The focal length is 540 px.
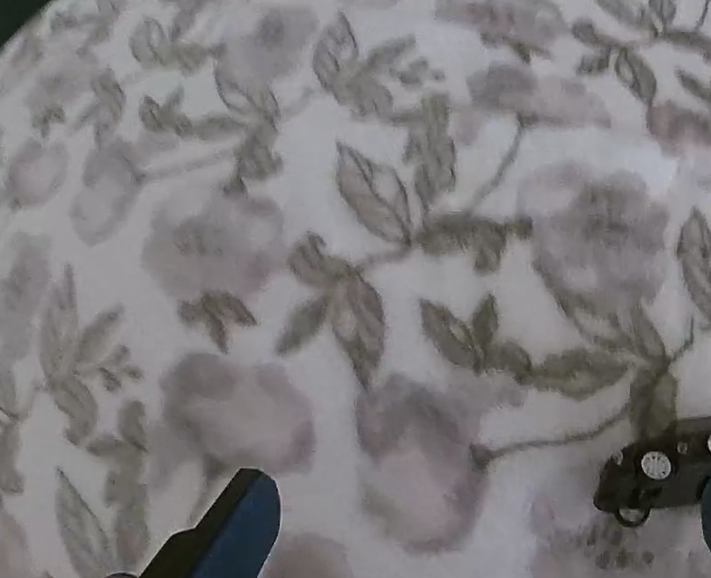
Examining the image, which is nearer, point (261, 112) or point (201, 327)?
point (201, 327)

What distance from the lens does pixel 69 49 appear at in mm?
344

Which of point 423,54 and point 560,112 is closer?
point 560,112

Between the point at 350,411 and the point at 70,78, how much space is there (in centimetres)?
31.0

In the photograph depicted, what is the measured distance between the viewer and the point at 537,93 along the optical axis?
0.241 metres

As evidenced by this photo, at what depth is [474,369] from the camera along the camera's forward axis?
19.6 cm

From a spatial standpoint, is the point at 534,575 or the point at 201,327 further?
the point at 201,327

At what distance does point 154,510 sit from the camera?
200 mm

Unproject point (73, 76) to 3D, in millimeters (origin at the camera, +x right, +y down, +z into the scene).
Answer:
(-209, -149, 327)

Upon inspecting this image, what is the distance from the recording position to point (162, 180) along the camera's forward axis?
26.4cm

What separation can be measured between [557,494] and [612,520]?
2.3 centimetres

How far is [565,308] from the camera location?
0.650ft

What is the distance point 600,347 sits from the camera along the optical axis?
189 mm

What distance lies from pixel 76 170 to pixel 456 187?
219mm

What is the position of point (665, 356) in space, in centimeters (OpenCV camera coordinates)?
(11.9, 2.6, 18.2)

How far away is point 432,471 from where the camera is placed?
18.5 cm

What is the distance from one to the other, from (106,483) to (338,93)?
0.212 m

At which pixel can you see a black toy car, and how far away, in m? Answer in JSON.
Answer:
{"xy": [693, 471], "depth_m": 0.140}
